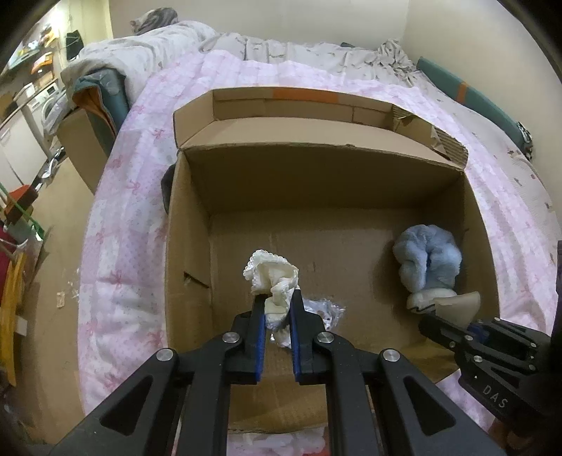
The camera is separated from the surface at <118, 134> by 28 centimetres.
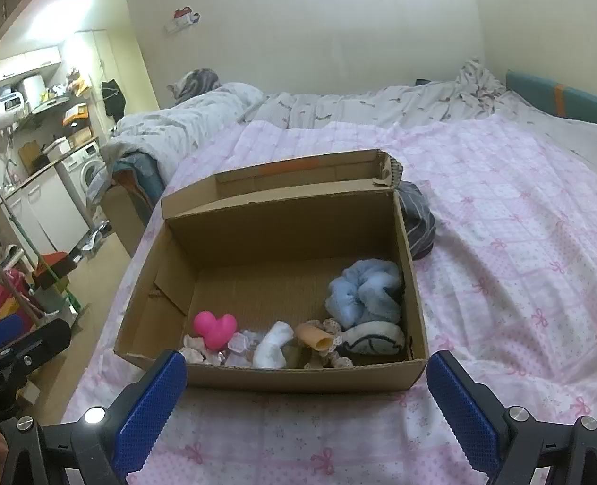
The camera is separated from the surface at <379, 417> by 21 centimetres.
